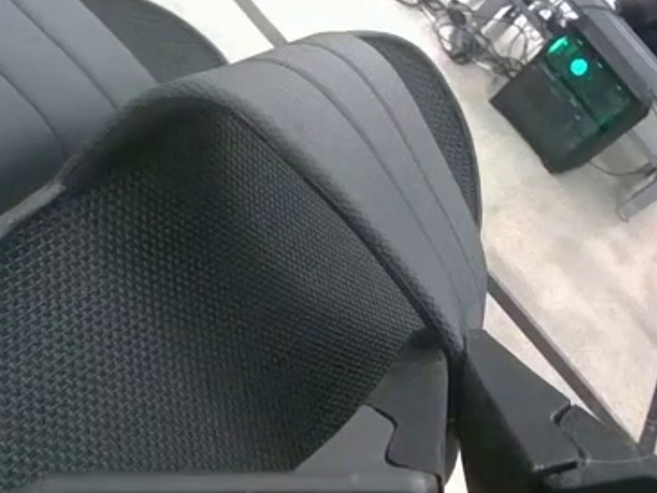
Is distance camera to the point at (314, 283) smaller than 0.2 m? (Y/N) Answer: Y
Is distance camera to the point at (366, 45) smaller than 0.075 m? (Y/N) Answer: N
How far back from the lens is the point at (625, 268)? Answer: 2.47 m
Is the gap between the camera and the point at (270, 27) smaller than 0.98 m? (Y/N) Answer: N
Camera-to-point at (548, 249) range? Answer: 2.23 m
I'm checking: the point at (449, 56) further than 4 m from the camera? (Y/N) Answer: N
